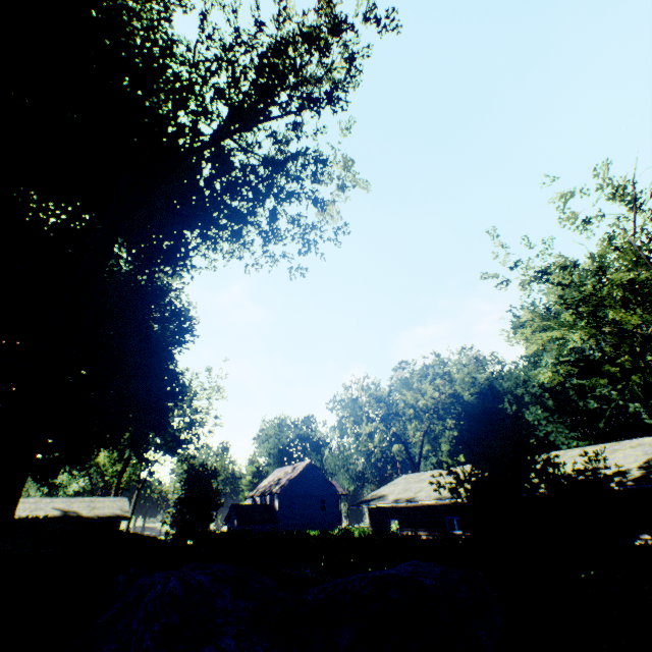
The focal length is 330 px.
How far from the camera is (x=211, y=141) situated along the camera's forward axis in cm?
1262

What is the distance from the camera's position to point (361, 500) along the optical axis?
25.3 m

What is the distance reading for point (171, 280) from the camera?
29141 mm

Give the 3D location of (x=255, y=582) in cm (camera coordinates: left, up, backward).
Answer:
(111, -401, -510)

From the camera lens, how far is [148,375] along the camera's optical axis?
24219 mm

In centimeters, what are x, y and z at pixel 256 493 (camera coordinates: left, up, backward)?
(1098, -2636, -5128)

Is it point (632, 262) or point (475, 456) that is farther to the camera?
point (632, 262)

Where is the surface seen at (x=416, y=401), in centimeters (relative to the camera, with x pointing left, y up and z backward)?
(-1148, -966, -4150)

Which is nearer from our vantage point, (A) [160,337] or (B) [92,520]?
(A) [160,337]

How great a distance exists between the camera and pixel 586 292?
80.8 feet

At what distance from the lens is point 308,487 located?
4847 centimetres

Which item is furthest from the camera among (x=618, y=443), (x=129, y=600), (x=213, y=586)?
(x=618, y=443)

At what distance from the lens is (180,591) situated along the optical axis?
4.04 metres

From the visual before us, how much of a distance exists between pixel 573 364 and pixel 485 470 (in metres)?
61.5

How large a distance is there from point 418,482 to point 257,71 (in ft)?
85.9

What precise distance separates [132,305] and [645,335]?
40.1 meters

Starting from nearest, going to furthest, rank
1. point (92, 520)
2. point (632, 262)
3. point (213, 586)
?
point (213, 586) → point (632, 262) → point (92, 520)

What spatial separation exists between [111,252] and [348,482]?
8236 cm

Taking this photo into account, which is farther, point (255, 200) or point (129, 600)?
point (255, 200)

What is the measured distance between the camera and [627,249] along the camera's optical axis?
2261 centimetres

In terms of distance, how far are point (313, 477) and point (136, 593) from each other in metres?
49.5

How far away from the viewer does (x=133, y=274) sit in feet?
64.1

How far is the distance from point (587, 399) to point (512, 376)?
11.2 meters
